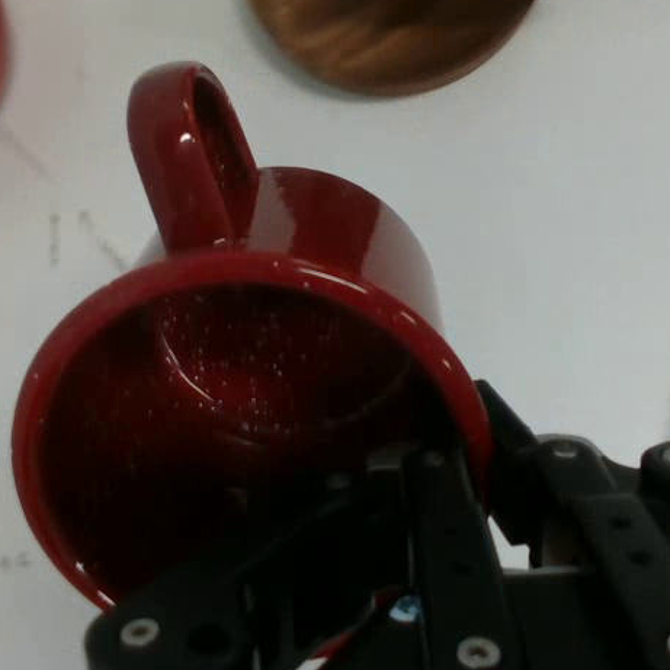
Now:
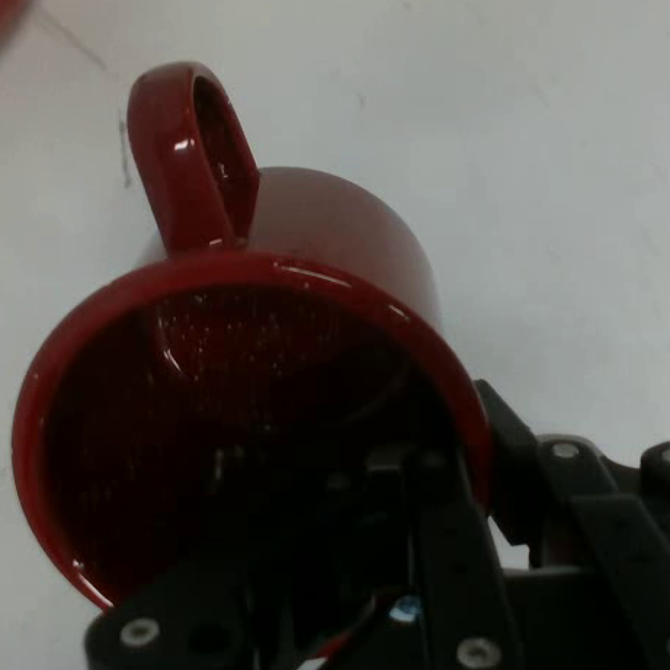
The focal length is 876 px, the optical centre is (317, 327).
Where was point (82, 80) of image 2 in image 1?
[26, 183]
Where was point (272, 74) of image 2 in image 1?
hidden
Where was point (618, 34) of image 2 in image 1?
[426, 188]
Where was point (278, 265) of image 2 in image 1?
moved
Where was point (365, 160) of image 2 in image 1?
hidden
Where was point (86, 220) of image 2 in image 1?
[16, 290]
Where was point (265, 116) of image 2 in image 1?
hidden
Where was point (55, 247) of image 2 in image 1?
out of view
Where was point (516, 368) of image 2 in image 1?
hidden
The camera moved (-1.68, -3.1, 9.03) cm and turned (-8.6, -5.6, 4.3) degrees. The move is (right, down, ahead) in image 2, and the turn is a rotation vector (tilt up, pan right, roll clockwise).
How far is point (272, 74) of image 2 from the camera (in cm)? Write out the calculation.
Match in image 1: hidden, so can't triangulate
Estimated depth ≈ 31.6 cm
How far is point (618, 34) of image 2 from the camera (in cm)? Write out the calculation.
Match in image 1: (426, 188)
Lens distortion: small
With the camera's turn undone = (426, 188) rotated by (8.6, 5.6, -4.3) degrees = (504, 34)
Parallax in x = 504 − 618 = -114 px
Pixels from centre = 504 − 317 = 187 px
Depth = (focal length × move right − pixels from centre × move ahead) ÷ parallax = (876 × (-1.68) − 187 × 9.03) ÷ (-114) = (-1471.68 − 1688.61) ÷ (-114) = -3160.29 ÷ (-114) = 27.7 cm
